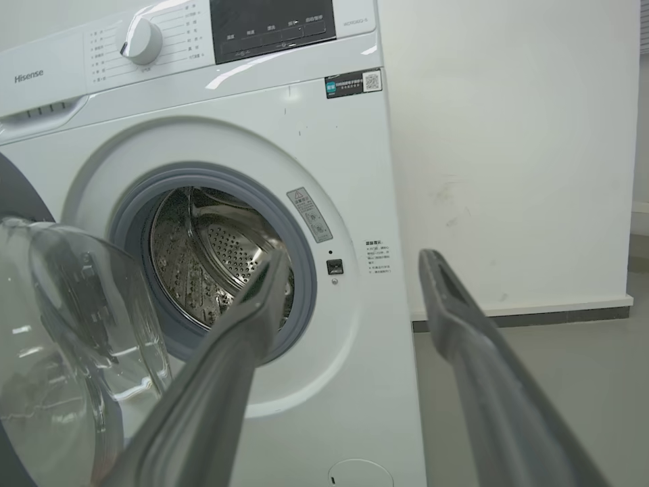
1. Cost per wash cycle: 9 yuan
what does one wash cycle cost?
9 yuan
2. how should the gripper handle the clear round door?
Swing it gently on its hinge and avoid forcing or scratching the clear plastic or glass.
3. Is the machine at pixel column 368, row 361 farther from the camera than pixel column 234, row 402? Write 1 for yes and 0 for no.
1
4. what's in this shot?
A white Hisense front-loading washing machine with its door open and an empty-looking metal drum, seen between two grey gripper fingers beside a white wall.
